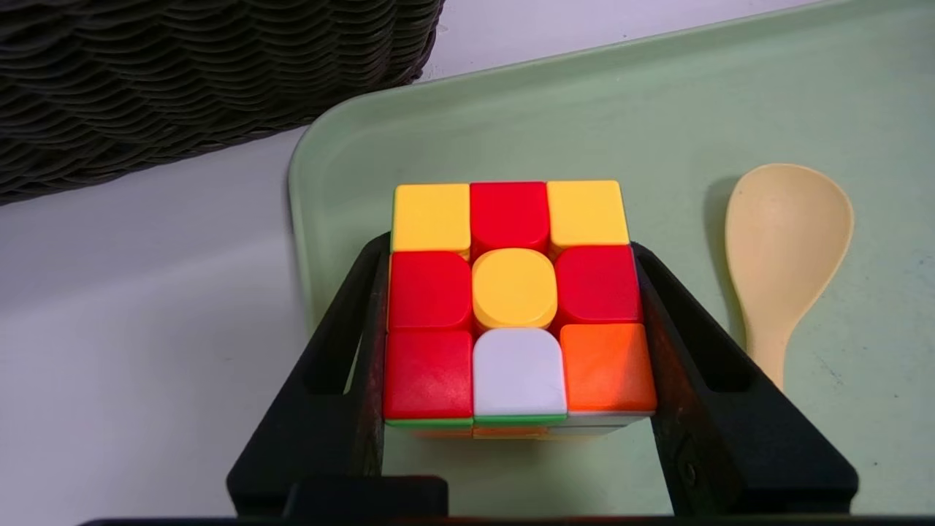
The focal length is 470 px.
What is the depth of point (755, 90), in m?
0.200
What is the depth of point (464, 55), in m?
0.215
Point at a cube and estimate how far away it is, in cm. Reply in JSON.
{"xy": [508, 203], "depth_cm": 12.4}
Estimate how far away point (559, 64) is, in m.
0.196
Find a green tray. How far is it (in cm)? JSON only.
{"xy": [793, 86], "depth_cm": 20.1}
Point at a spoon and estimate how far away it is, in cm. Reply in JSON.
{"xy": [790, 210], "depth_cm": 16.5}
